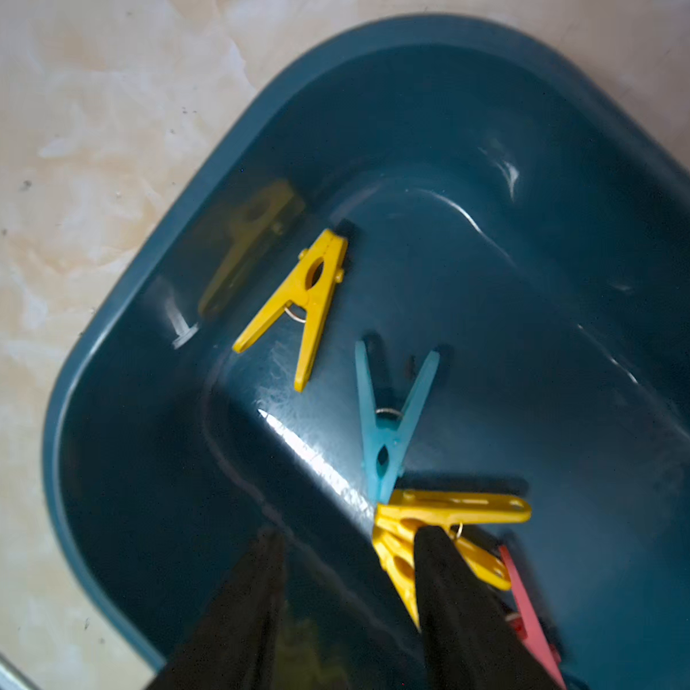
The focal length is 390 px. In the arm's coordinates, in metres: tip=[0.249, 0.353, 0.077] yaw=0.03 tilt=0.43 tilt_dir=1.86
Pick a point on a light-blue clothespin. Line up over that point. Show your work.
Light-blue clothespin: at (387, 434)
Where the gripper would land: (360, 473)
Gap right in the image ≈ 0.010 m
Gap up in the image ≈ 0.016 m
Image right, in the arm's axes = (cos(yaw), sin(yaw)) = (cos(0.03), sin(0.03)) = (1.000, 0.030)
Image up, in the arm's axes = (-sin(yaw), cos(yaw)) = (-0.030, 1.000)
Move = gap right × image right + gap up × image up = 0.010 × (1.000, 0.030) + 0.016 × (-0.030, 1.000) = (0.010, 0.016) m
Goal = tip + move = (0.249, 0.353) + (0.010, 0.016) = (0.259, 0.369) m
Distance to move = √(0.010² + 0.016²) = 0.019 m
Already lined up (within 0.02 m)? 0.019 < 0.02, so yes
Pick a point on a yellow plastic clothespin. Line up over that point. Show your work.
Yellow plastic clothespin: at (414, 509)
Where the gripper would land: (360, 473)
Gap right in the image ≈ 0.021 m
Gap up in the image ≈ -0.012 m
Image right, in the arm's axes = (cos(yaw), sin(yaw)) = (cos(0.03), sin(0.03)) = (1.000, 0.030)
Image up, in the arm's axes = (-sin(yaw), cos(yaw)) = (-0.030, 1.000)
Move = gap right × image right + gap up × image up = 0.021 × (1.000, 0.030) + (-0.012) × (-0.030, 1.000) = (0.021, -0.011) m
Goal = tip + move = (0.249, 0.353) + (0.021, -0.011) = (0.270, 0.342) m
Distance to move = √(0.021² + (-0.011)²) = 0.024 m
Already lined up (within 0.02 m)? 0.024 ≥ 0.02, so no
